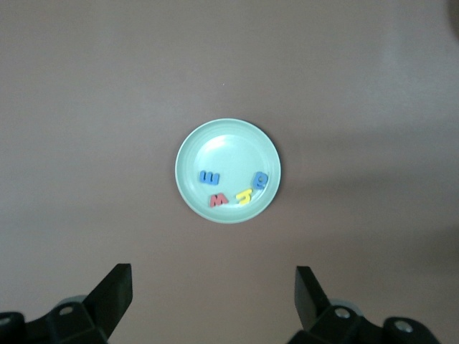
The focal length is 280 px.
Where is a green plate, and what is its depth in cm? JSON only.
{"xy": [226, 163], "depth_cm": 54.2}
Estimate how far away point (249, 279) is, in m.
0.586
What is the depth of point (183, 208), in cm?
56.9
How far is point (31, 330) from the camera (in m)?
0.104
